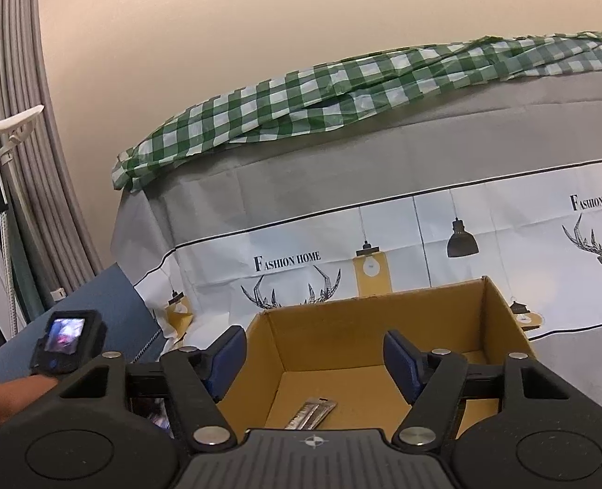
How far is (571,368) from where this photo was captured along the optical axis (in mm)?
314

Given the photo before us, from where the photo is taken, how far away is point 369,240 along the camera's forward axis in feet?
1.970

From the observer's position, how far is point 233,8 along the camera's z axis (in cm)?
70.0

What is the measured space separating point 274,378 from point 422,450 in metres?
0.393

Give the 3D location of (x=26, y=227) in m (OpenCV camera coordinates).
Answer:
(-0.740, -0.051, 0.726)

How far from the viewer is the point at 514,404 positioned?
0.059 meters

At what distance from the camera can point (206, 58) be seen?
75.7 centimetres

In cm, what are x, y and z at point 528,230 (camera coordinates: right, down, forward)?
(39.1, -2.6, 51.2)

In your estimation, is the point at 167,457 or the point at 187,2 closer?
the point at 167,457

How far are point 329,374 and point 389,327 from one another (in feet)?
0.332

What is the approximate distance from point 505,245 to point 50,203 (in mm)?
1190

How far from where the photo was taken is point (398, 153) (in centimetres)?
58.1

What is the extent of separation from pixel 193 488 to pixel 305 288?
0.600 meters

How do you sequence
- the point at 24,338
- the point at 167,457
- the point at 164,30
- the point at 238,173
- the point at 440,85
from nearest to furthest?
the point at 167,457, the point at 24,338, the point at 440,85, the point at 238,173, the point at 164,30

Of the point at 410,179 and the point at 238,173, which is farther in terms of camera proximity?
the point at 238,173

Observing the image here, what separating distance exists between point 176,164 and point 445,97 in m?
0.530

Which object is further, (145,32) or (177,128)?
(145,32)

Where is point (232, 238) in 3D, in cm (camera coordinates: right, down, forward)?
(-13.1, -1.1, 66.7)

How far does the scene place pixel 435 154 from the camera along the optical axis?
1.851ft

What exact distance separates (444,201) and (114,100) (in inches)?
35.86

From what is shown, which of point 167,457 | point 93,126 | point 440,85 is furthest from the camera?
point 93,126

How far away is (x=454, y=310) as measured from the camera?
364 millimetres

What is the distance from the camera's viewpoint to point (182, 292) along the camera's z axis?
66.4cm
